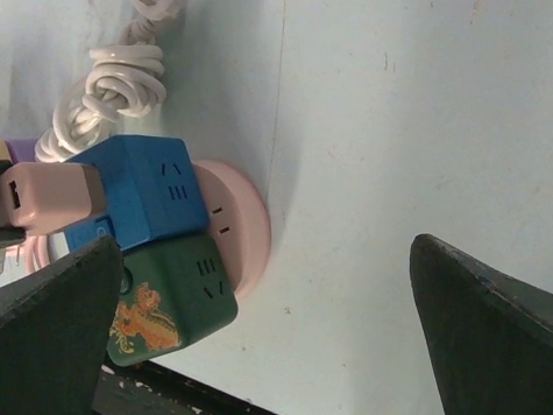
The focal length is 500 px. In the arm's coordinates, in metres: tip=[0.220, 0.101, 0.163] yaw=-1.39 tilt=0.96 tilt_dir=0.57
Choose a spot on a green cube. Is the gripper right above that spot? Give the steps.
Green cube: pixel (177, 304)
Spot straight below the gripper: (399, 206)
Error right in the image ≈ -0.089 m
Error up in the image ≈ -0.047 m
Image right, in the arm's axes = (cos(yaw), sin(yaw)) = (cos(-1.39), sin(-1.39)) = (0.180, -0.984)
Image up, in the arm's axes = (-sin(yaw), cos(yaw)) = (0.984, 0.180)
Move = error right × image right + error up × image up = -0.089 × (0.180, -0.984) + (-0.047) × (0.984, 0.180) = (-0.062, 0.079) m
Goal = tip + move = (0.220, 0.101) + (-0.062, 0.079) = (0.158, 0.180) m
Distance to move = √((-0.062)² + 0.079²) = 0.100 m
Lined up (within 0.02 m)? 0.100 ≥ 0.02, so no
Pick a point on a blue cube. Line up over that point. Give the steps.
Blue cube: pixel (157, 210)
Spot straight below the gripper: (399, 206)
Error right in the image ≈ -0.106 m
Error up in the image ≈ 0.000 m
Image right, in the arm's axes = (cos(yaw), sin(yaw)) = (cos(-1.39), sin(-1.39)) = (0.180, -0.984)
Image up, in the arm's axes = (-sin(yaw), cos(yaw)) = (0.984, 0.180)
Move = error right × image right + error up × image up = -0.106 × (0.180, -0.984) + 0.000 × (0.984, 0.180) = (-0.019, 0.104) m
Goal = tip + move = (0.220, 0.101) + (-0.019, 0.104) = (0.201, 0.205) m
Distance to move = √((-0.019)² + 0.104²) = 0.106 m
Already lined up (within 0.02 m)? 0.106 ≥ 0.02, so no
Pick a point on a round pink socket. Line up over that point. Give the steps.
Round pink socket: pixel (239, 233)
Spot straight below the gripper: (399, 206)
Error right in the image ≈ -0.089 m
Error up in the image ≈ -0.017 m
Image right, in the arm's axes = (cos(yaw), sin(yaw)) = (cos(-1.39), sin(-1.39)) = (0.180, -0.984)
Image up, in the arm's axes = (-sin(yaw), cos(yaw)) = (0.984, 0.180)
Move = error right × image right + error up × image up = -0.089 × (0.180, -0.984) + (-0.017) × (0.984, 0.180) = (-0.033, 0.085) m
Goal = tip + move = (0.220, 0.101) + (-0.033, 0.085) = (0.187, 0.186) m
Distance to move = √((-0.033)² + 0.085²) = 0.091 m
Already lined up (within 0.02 m)? 0.091 ≥ 0.02, so no
